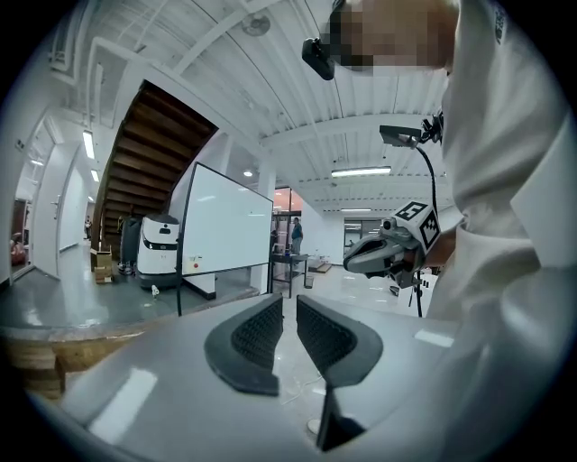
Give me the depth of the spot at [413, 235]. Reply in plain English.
The distance from the camera to the spot at [413, 235] is 19 cm.
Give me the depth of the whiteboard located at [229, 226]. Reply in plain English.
The distance from the camera to the whiteboard located at [229, 226] is 128 cm.
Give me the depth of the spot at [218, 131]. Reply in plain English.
The distance from the camera to the spot at [218, 131] is 195 cm.
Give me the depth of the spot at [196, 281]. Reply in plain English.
The distance from the camera to the spot at [196, 281] is 168 cm.
